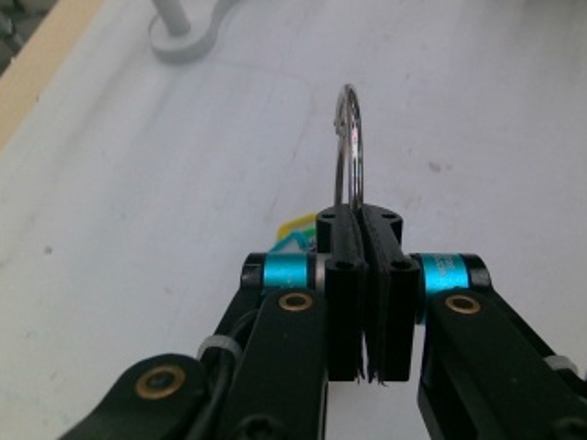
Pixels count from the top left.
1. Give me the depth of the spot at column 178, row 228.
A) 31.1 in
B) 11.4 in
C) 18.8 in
B) 11.4 in
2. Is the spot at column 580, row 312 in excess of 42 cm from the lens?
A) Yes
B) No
B) No
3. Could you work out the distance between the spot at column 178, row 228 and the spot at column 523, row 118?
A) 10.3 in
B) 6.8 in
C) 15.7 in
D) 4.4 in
A) 10.3 in
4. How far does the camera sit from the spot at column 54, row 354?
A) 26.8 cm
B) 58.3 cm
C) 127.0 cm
A) 26.8 cm
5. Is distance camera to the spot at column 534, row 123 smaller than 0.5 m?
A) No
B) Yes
B) Yes
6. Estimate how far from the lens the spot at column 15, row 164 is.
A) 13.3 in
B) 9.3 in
A) 13.3 in
